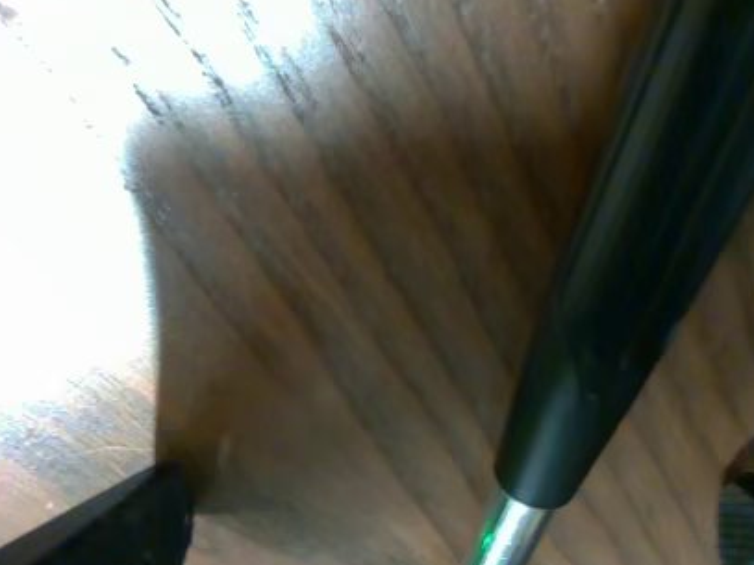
<question>how do i move the hand so it points straight at the screwdriver, left/right and up/down</question>
<answer>right 0.025 m, up 0.067 m</answer>
